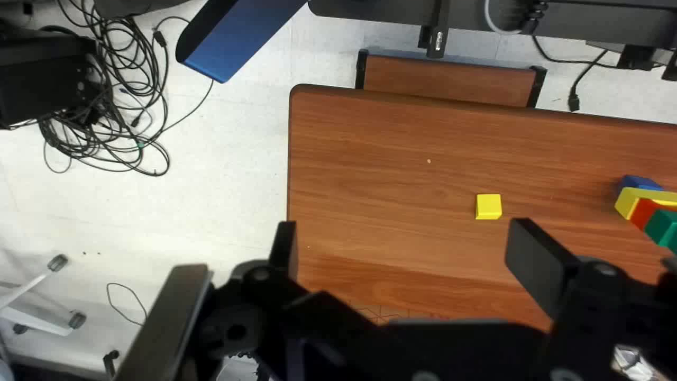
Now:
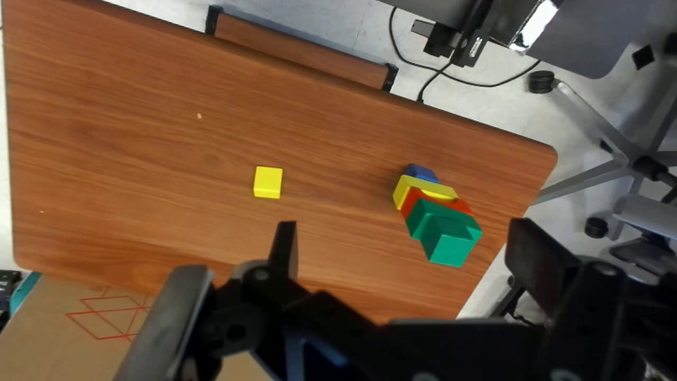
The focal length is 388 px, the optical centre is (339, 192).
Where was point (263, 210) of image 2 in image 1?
[483, 230]
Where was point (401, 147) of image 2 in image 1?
[614, 161]
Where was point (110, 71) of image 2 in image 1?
[362, 138]
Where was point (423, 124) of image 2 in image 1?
[637, 138]
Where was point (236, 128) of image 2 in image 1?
[459, 166]
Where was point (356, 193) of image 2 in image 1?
[569, 207]
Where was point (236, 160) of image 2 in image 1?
[458, 191]
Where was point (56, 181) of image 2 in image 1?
[320, 224]
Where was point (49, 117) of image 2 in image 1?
[318, 178]
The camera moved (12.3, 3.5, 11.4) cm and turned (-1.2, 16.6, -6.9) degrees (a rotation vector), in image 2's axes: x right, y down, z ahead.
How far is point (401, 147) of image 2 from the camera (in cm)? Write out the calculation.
In image 1: (614, 161)
Lens distortion: small
With the camera's turn undone = (614, 161) rotated by (1.2, -16.6, 6.9) degrees = (473, 180)
Disparity in x = 473 - 401 = 72 px
Pixels from centre = 473 - 339 = 134 px
Depth = (focal length * move right - pixels from centre * move ahead) / disparity = (388 * 12.3 - 134 * 11.4) / 72 = (4772.4 - 1527.6) / 72 = 3244.8 / 72 = 45.1 cm
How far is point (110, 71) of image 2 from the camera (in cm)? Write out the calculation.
In image 1: (362, 138)
Lens distortion: small
With the camera's turn undone = (362, 138) rotated by (1.2, -16.6, 6.9) degrees = (255, 125)
Disparity in x = 255 - 110 = 145 px
Pixels from centre = 255 - 339 = -84 px
Depth = (focal length * move right - pixels from centre * move ahead) / disparity = (388 * 12.3 - (-84) * 11.4) / 145 = (4772.4 - (-957.6)) / 145 = 5730 / 145 = 39.5 cm
